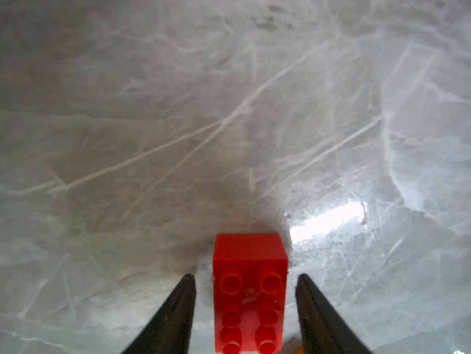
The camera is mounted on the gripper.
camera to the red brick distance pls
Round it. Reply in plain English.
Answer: The distance between the lens and the red brick is 0.08 meters.
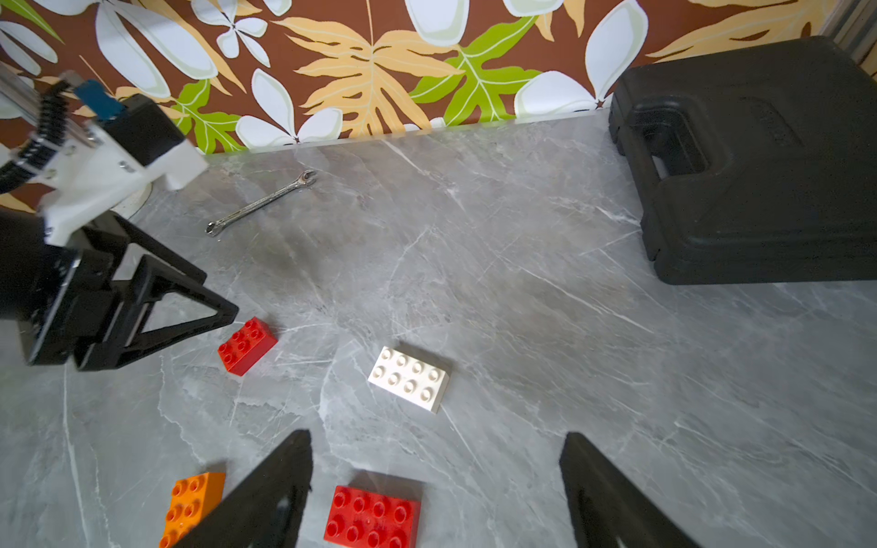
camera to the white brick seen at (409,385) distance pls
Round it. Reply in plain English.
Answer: The distance between the lens and the white brick seen at (409,385) is 0.26 meters.
